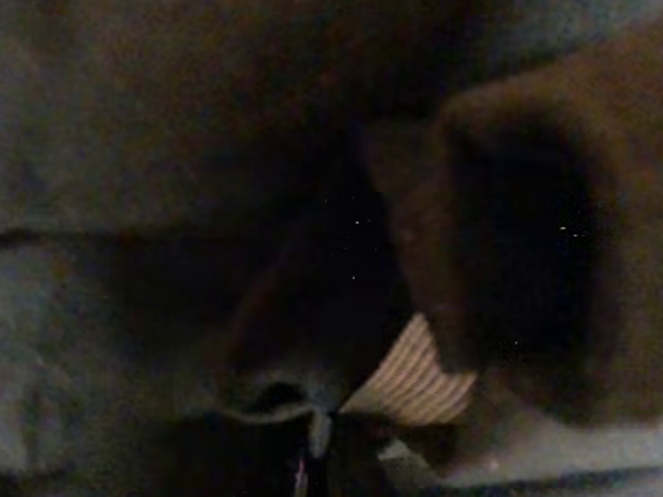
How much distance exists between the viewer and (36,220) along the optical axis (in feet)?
0.342

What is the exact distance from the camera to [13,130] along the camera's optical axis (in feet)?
0.333

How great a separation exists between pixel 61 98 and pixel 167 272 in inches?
1.39

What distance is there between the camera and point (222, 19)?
10.3cm

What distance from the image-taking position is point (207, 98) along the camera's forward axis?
0.105 metres

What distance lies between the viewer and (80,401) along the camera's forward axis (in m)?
0.108

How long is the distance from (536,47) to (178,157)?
67mm

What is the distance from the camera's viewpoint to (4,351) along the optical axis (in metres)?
0.105

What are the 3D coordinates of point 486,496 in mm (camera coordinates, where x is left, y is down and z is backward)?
(-31, 49, -121)

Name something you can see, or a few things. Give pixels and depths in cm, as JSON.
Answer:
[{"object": "dark fabric", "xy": [8, 82], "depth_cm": 10.0}]

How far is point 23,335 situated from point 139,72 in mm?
51

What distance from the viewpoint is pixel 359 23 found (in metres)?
0.105

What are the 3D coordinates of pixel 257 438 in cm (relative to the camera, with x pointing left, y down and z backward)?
(1.4, 3.5, -11.3)

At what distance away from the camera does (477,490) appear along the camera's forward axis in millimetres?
120
